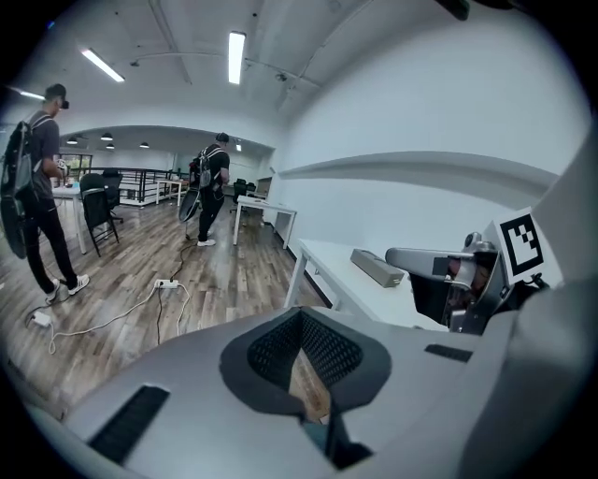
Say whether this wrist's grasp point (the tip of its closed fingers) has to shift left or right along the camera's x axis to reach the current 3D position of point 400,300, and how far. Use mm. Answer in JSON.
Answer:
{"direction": "right", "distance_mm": 399}

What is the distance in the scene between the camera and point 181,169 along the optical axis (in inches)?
149.89

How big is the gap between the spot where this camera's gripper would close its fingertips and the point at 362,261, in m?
0.663

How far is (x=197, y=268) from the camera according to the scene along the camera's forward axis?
1531 mm

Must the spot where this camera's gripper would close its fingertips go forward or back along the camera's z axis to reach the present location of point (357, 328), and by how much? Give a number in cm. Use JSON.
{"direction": "back", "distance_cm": 3.9}

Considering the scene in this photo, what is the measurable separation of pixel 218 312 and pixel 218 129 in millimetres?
4289

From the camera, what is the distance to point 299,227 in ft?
8.049

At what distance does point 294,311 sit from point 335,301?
1.474 metres

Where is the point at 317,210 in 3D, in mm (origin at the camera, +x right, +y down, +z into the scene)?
(262, -407, 1983)

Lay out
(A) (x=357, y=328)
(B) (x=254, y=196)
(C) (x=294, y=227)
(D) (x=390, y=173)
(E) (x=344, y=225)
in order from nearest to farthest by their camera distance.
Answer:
(A) (x=357, y=328) < (D) (x=390, y=173) < (E) (x=344, y=225) < (C) (x=294, y=227) < (B) (x=254, y=196)

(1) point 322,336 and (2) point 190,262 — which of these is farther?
(2) point 190,262

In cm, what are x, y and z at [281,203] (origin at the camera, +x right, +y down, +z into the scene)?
(-44.6, -93.2, 358.0)

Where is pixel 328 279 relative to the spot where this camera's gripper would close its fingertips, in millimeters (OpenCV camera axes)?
(123, 124, 496)

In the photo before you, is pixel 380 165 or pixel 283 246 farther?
pixel 283 246

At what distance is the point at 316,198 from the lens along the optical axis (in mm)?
2059

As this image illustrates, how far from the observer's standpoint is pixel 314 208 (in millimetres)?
2066

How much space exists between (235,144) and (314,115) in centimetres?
363.9

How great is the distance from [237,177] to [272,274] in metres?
4.646

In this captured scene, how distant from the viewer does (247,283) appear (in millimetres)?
1601

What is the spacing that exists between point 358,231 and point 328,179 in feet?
3.105

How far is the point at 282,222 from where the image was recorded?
3.218 metres

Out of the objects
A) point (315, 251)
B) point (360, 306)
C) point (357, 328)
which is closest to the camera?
point (357, 328)

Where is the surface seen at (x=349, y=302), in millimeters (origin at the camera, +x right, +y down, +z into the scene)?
(186, 231, 473)

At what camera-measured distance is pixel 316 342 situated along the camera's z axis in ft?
0.271

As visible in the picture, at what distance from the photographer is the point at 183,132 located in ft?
9.942

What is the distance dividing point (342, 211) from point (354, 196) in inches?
8.43
